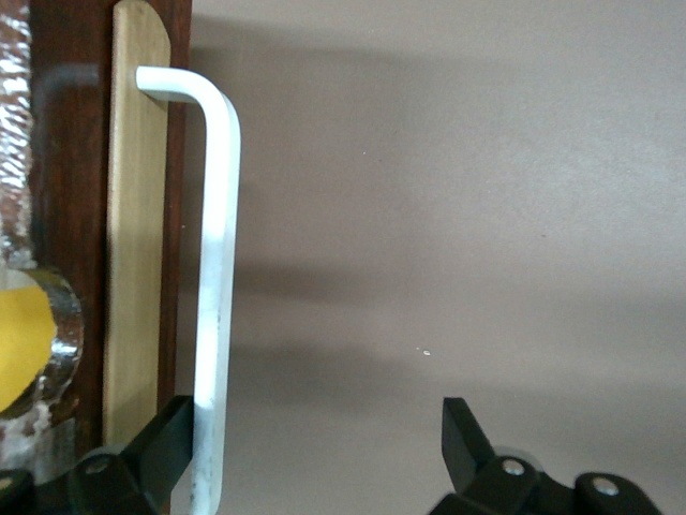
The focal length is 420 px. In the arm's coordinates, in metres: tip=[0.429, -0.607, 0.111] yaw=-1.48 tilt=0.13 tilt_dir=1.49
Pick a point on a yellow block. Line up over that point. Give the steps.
Yellow block: at (27, 324)
Spot straight below the gripper: (354, 340)
Offset right in the picture ≈ -0.078 m
Offset up in the picture ≈ 0.047 m
Picture right, in the arm's axes = (cos(yaw), sin(yaw)) = (cos(-1.48), sin(-1.48)) = (0.091, -0.996)
Picture up, in the arm's axes = (-sin(yaw), cos(yaw)) = (0.996, 0.091)
Move = offset right × picture right + offset up × picture up = -0.078 × (0.091, -0.996) + 0.047 × (0.996, 0.091) = (0.040, 0.082) m
Goal = tip + move = (0.429, -0.607) + (0.040, 0.082) = (0.469, -0.525) m
Distance to move = √(0.040² + 0.082²) = 0.091 m
Lined up before moving (within 0.02 m)? 0.091 ≥ 0.02, so no
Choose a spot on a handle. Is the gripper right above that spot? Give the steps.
Handle: at (169, 85)
Spot straight below the gripper: (354, 340)
Offset right in the picture ≈ -0.042 m
Offset up in the picture ≈ 0.122 m
Picture right, in the arm's axes = (cos(yaw), sin(yaw)) = (cos(-1.48), sin(-1.48)) = (0.091, -0.996)
Picture up, in the arm's axes = (-sin(yaw), cos(yaw)) = (0.996, 0.091)
Move = offset right × picture right + offset up × picture up = -0.042 × (0.091, -0.996) + 0.122 × (0.996, 0.091) = (0.118, 0.053) m
Goal = tip + move = (0.429, -0.607) + (0.118, 0.053) = (0.547, -0.554) m
Distance to move = √(0.118² + 0.053²) = 0.129 m
Lined up (within 0.02 m)? 0.129 ≥ 0.02, so no
